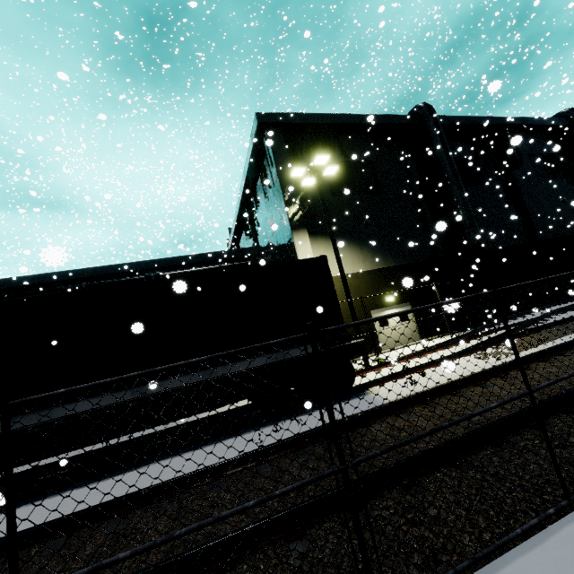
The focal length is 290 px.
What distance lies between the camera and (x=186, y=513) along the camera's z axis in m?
3.94

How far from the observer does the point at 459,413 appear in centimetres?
517

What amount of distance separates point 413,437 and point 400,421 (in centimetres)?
346

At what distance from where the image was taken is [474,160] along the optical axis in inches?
923

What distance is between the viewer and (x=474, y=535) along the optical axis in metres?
2.38

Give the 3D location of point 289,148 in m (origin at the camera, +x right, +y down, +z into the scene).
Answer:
(0.15, -9.06, 18.77)

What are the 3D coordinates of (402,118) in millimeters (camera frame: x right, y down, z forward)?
(8326, -12149, 20734)

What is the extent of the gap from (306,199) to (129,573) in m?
17.7

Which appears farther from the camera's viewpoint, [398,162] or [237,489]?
[398,162]

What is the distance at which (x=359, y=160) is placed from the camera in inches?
791

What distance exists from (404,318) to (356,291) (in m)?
3.65

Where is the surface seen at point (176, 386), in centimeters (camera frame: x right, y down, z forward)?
(-255, 228, 661)

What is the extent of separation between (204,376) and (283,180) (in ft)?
45.4

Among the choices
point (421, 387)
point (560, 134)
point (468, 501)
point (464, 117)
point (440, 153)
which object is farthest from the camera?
point (560, 134)

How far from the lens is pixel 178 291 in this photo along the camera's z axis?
3.40 metres

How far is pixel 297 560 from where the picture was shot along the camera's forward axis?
2.66m

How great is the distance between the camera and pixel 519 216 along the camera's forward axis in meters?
23.2

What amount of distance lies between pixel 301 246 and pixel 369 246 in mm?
4918

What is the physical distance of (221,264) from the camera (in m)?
24.7

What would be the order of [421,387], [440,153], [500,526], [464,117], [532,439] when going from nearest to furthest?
[500,526] → [532,439] → [421,387] → [440,153] → [464,117]

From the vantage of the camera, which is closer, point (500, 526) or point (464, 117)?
point (500, 526)

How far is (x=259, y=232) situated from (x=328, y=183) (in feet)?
29.6

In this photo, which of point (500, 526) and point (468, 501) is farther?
point (468, 501)
